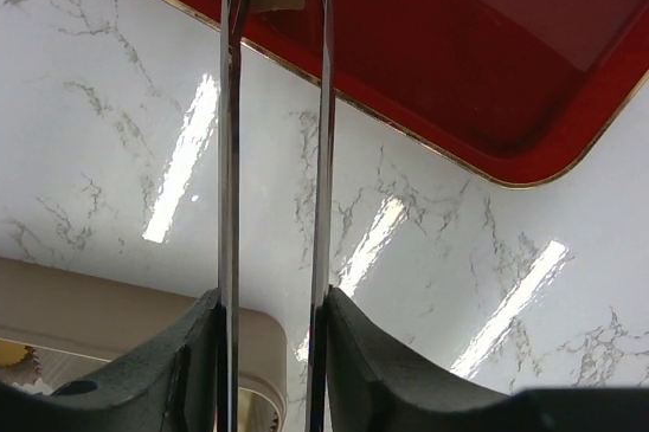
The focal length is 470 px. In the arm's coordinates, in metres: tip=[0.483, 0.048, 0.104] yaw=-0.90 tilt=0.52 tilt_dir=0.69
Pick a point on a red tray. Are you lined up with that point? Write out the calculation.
Red tray: at (500, 59)
Going straight down, the gripper lands at: (276, 216)
Error right in the picture ≈ 0.098 m
Error up in the picture ≈ 0.073 m
Picture right, in the arm's axes = (cos(yaw), sin(yaw)) = (cos(-0.90), sin(-0.90)) = (0.622, -0.783)
Picture up, in the arm's axes = (-sin(yaw), cos(yaw)) = (0.783, 0.622)
Move = error right × picture right + error up × picture up = 0.098 × (0.622, -0.783) + 0.073 × (0.783, 0.622) = (0.118, -0.031) m
Goal = tip + move = (0.483, 0.048) + (0.118, -0.031) = (0.601, 0.017) m
Distance to move = √(0.118² + (-0.031)²) = 0.122 m
Lined up (within 0.02 m)? 0.122 ≥ 0.02, so no
